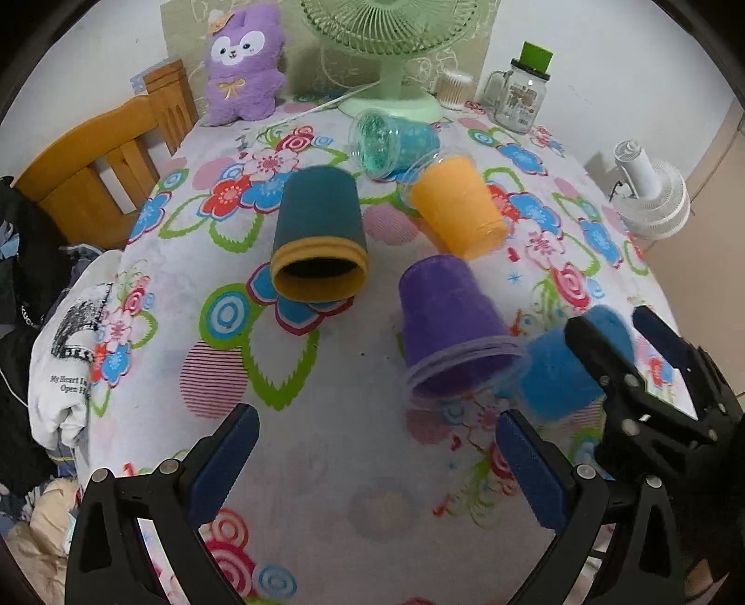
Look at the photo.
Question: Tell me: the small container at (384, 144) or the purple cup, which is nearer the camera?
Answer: the purple cup

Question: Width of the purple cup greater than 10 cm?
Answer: no

